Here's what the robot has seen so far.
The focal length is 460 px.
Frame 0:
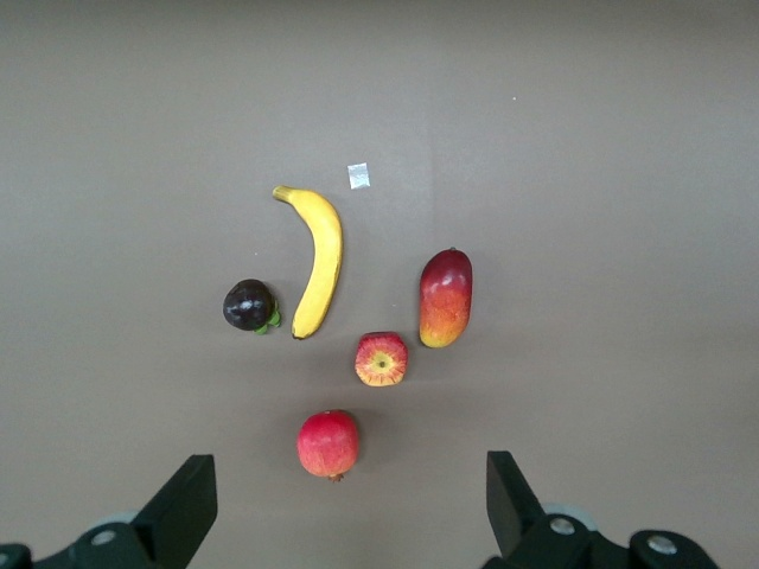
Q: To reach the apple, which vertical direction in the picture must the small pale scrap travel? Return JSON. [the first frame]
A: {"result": "down"}
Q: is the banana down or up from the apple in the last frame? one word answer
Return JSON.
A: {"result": "up"}
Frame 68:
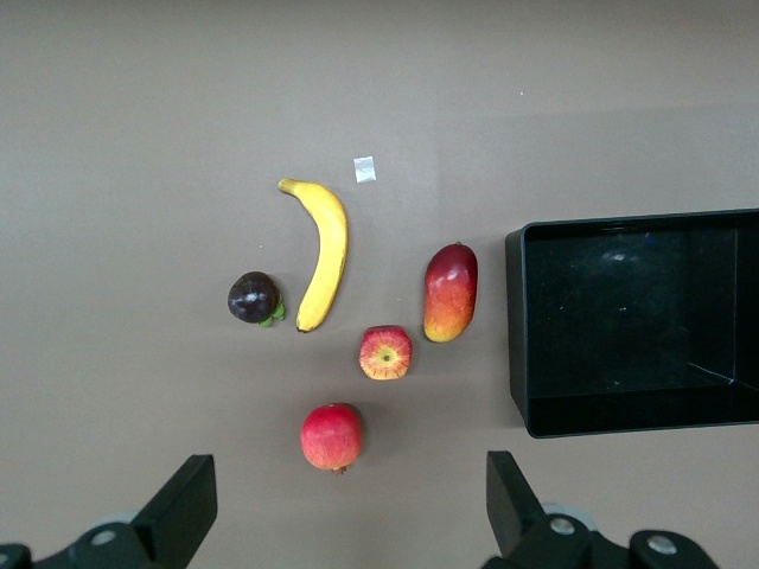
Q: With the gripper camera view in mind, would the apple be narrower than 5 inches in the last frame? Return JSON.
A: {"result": true}
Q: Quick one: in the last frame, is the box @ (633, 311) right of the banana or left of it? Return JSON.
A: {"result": "right"}
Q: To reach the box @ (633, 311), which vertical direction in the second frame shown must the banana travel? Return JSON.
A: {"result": "down"}
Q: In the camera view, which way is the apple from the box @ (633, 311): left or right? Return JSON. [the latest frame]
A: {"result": "left"}
